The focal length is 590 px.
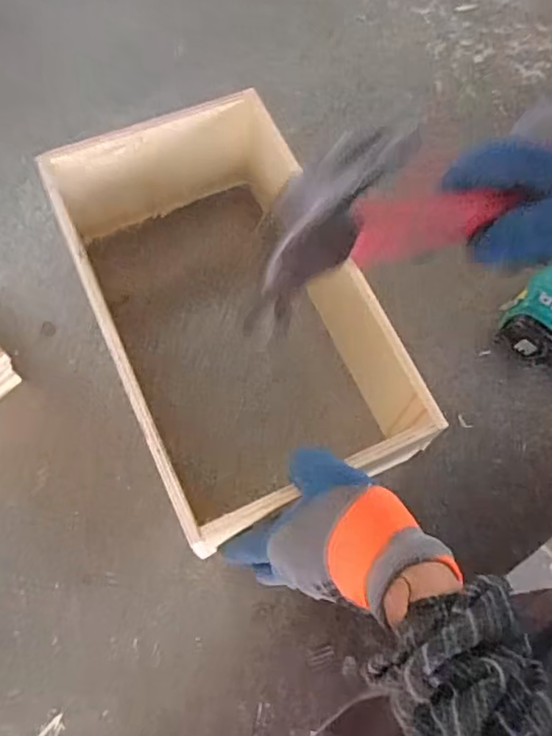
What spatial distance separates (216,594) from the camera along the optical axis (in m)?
0.49

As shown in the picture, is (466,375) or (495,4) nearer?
(466,375)

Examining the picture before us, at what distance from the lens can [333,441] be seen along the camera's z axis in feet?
1.77

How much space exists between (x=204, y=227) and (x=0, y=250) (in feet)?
0.69

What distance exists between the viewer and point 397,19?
750mm

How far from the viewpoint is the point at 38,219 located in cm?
62.3

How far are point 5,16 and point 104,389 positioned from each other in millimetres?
549

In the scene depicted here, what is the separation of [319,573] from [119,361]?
206 mm

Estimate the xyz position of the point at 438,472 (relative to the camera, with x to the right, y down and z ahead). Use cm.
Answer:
(14.7, 9.5, 53.6)

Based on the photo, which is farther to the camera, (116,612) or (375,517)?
(116,612)

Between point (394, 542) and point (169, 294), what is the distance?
35.4 centimetres

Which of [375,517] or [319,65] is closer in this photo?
[375,517]

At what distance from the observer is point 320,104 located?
0.69 m

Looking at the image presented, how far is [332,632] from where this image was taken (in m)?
0.48

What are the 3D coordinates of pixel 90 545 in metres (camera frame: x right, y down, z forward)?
(-0.156, 0.150, 0.497)

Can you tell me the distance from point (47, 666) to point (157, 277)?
359mm

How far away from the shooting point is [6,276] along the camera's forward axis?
1.950 feet

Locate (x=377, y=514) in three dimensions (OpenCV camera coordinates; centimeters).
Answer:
(6.4, 9.2, 37.0)

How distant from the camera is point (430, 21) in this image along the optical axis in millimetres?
755

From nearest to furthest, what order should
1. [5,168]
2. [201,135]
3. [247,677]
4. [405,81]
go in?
[247,677], [201,135], [5,168], [405,81]

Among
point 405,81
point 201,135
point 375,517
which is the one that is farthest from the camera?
point 405,81

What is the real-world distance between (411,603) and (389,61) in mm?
645

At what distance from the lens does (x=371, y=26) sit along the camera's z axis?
74.0 cm
